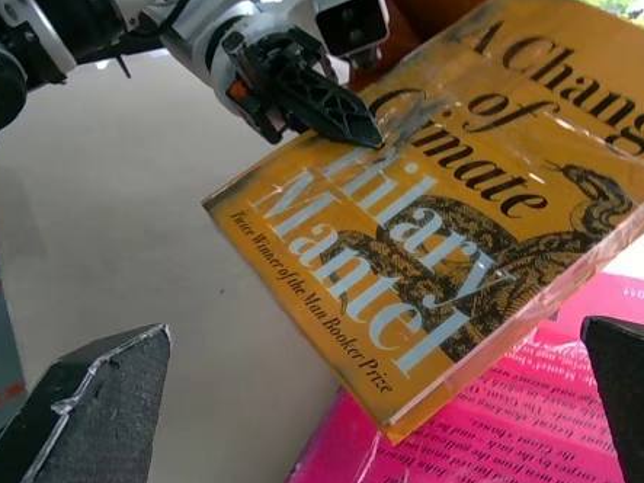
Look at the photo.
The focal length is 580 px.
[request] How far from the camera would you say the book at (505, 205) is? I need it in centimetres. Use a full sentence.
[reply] Relative to the camera, the book at (505, 205) sits at a depth of 24.0 cm.
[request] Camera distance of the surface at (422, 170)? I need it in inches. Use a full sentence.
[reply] The z-distance from the camera to the surface at (422, 170) is 10.6 in.
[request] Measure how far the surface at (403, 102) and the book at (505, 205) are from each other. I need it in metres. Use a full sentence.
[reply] Between the surface at (403, 102) and the book at (505, 205), the distance is 0.092 m.
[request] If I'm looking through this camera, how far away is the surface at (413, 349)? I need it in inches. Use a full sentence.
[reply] The camera sees the surface at (413, 349) at a depth of 8.2 in.
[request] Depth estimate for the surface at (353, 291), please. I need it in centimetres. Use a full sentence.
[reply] Looking through the camera, the surface at (353, 291) is about 23.4 cm away.
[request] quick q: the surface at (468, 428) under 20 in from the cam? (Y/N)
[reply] Y
